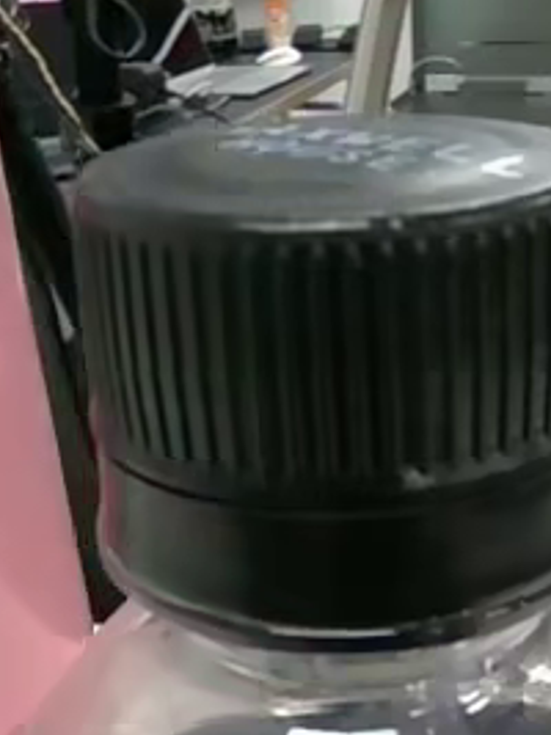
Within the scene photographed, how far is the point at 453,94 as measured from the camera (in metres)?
6.331

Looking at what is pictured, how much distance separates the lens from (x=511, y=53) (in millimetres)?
6335

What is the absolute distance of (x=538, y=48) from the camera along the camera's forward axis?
6.250m

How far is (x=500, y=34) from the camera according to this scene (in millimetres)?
6324
